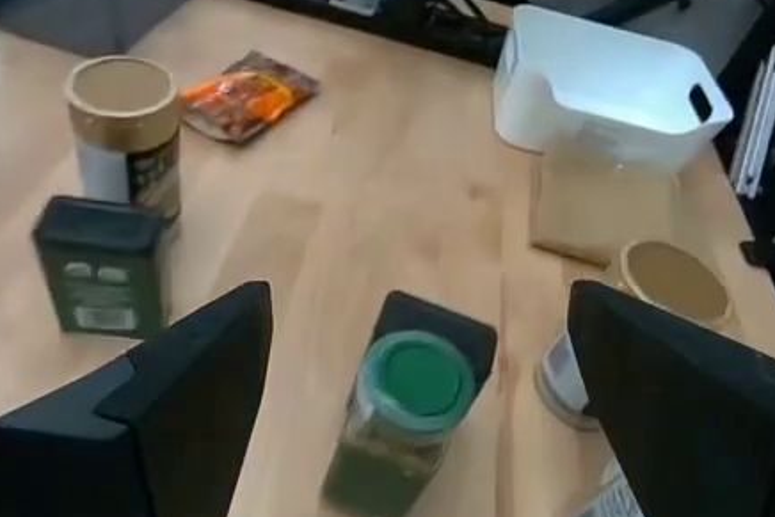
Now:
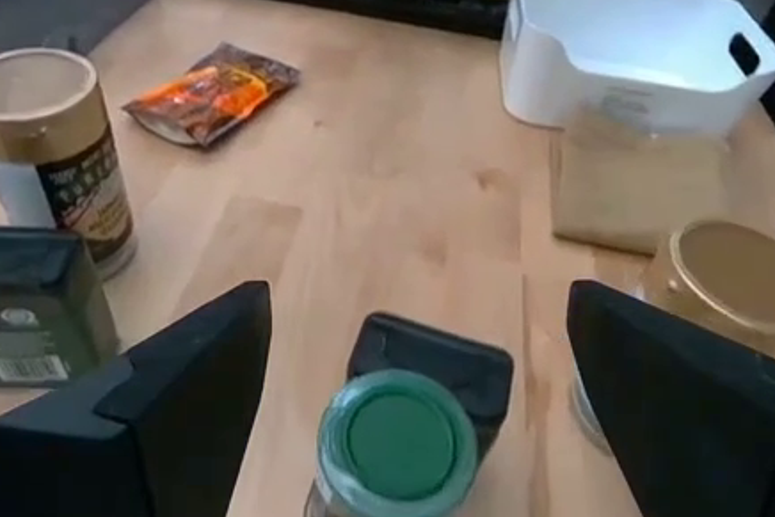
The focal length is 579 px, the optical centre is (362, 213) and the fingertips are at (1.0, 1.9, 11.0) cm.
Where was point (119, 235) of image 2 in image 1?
[173, 215]
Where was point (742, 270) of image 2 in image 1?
[668, 281]
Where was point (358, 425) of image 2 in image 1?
[391, 365]
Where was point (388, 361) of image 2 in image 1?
[410, 325]
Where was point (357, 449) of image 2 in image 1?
[391, 380]
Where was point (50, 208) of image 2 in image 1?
[128, 188]
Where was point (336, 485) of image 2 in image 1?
[376, 404]
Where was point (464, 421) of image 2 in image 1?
[467, 368]
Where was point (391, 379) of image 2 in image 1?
[416, 336]
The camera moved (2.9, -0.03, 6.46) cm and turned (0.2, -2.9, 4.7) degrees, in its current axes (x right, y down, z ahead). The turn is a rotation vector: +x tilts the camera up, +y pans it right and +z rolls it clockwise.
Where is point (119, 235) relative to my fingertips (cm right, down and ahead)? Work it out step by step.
In image 1: (173, 215)
Lens distortion: small
Corrected for the turn = (173, 215) rotated by (-0.2, 2.9, -4.7) degrees = (206, 231)
Shift in x = 206 − 119 = 87 px
Pixels from centre = 206 − 362 = -156 px
Depth = (focal length × move right − pixels from centre × move ahead) ÷ shift = (579 × 2.9 − (-156) × 6.46) ÷ 87 = (1679.1 − (-1007.76)) ÷ 87 = 2686.86 ÷ 87 = 30.9 cm
Right of the camera = (x − centre x) × depth ÷ focal length = (119 − 362) × 30.9 ÷ 579 = -13.0 cm
Down from the camera = (y − centre y) × depth ÷ focal length = (235 − 213) × 30.9 ÷ 579 = 1.2 cm
From the fingertips = (right, down, depth) − fingertips = (-13.0, 1.2, 30.9) − (1.0, 1.9, 11.0) = (-14.0, -0.7, 19.9) cm
If I closed now, would that point be between the fingertips? no
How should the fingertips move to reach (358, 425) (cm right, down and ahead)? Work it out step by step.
In image 1: (391, 365)
Lens distortion: small
Corrected for the turn = (391, 365) rotated by (-0.2, 2.9, -4.7) degrees = (433, 364)
Shift in x = 433 − 358 = 75 px
Pixels from centre = 433 − 362 = 71 px
Depth = (focal length × move right − pixels from centre × move ahead) ÷ shift = (579 × 2.9 − 71 × 6.46) ÷ 75 = (1679.1 − 458.66) ÷ 75 = 1220.44 ÷ 75 = 16.3 cm
Right of the camera = (x − centre x) × depth ÷ focal length = (358 − 362) × 16.3 ÷ 579 = -0.1 cm
Down from the camera = (y − centre y) × depth ÷ focal length = (425 − 213) × 16.3 ÷ 579 = 6.0 cm
From the fingertips = (right, down, depth) − fingertips = (-0.1, 6.0, 16.3) − (1.0, 1.9, 11.0) = (-1.1, 4.1, 5.3) cm
If I closed now, would that point be between the fingertips? no
